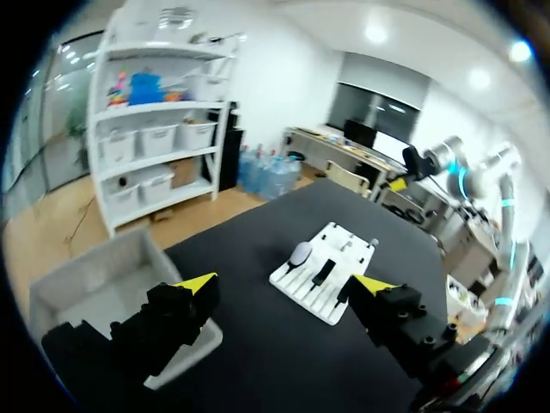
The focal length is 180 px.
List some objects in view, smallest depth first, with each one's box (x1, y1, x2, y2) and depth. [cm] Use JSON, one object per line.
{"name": "black plastic part", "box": [312, 259, 335, 287], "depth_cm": 32.1}
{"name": "white plastic tray", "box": [270, 222, 375, 325], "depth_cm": 43.5}
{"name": "white storage basket", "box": [142, 125, 177, 157], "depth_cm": 106.3}
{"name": "white storage basket", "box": [185, 75, 229, 102], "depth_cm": 108.6}
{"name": "white storage basket", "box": [136, 165, 174, 204], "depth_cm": 119.7}
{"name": "white storage basket", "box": [180, 122, 217, 151], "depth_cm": 127.4}
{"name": "brown cardboard box", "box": [168, 158, 198, 188], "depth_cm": 155.2}
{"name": "wooden chair", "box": [326, 160, 370, 198], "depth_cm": 158.0}
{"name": "white metal shelf", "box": [110, 178, 214, 227], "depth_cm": 171.5}
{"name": "large water bottle", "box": [237, 145, 254, 186], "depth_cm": 201.1}
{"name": "large water bottle", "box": [243, 144, 263, 194], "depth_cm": 207.3}
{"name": "large water bottle", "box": [285, 157, 302, 192], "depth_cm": 209.7}
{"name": "wooden desk", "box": [285, 127, 405, 201], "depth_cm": 225.6}
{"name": "black computer monitor", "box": [344, 120, 376, 149], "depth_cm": 247.3}

